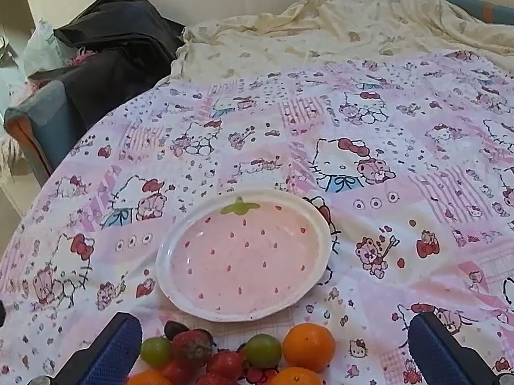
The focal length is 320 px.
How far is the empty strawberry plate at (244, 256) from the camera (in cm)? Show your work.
Physical span ≈ 20.0 cm
Opposite edges: (159, 286), (328, 226)
Apparent span = sqrt((328 - 159)^2 + (286 - 226)^2) = 179 px
Distance = focal length * physical span / apparent span = 320 * 20.0 / 179 = 35.8 cm
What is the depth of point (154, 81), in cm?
113.2
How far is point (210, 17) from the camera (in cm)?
139.4
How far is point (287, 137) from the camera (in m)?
0.551
